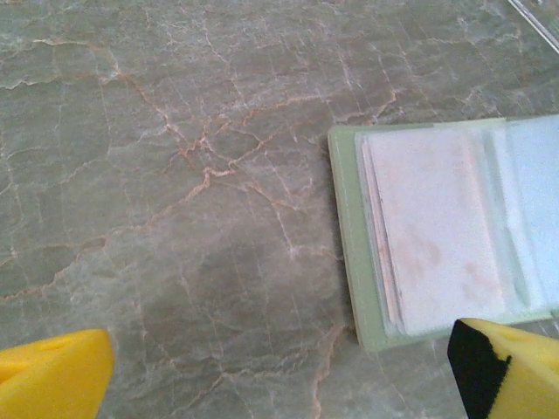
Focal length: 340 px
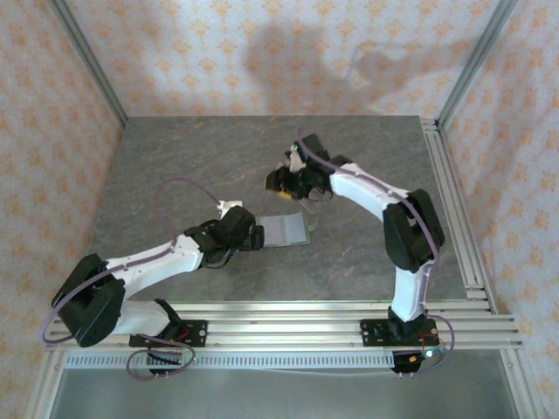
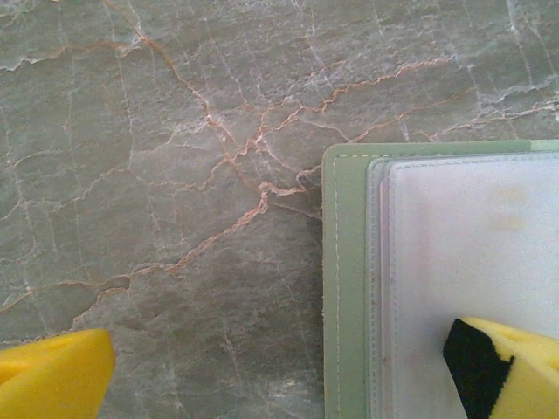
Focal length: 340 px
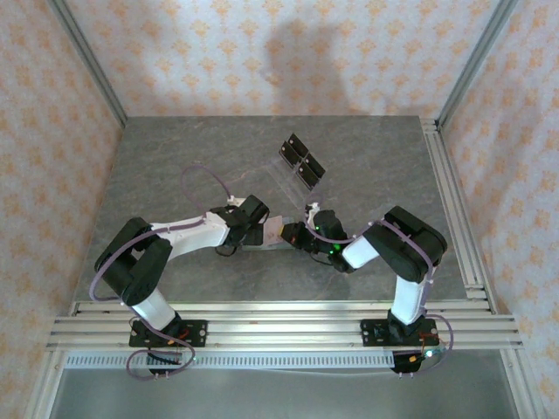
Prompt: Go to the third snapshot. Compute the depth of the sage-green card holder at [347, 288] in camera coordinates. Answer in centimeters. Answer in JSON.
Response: {"value_cm": 10.3}

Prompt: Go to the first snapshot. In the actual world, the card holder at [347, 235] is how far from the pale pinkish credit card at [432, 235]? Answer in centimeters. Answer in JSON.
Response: {"value_cm": 4.0}

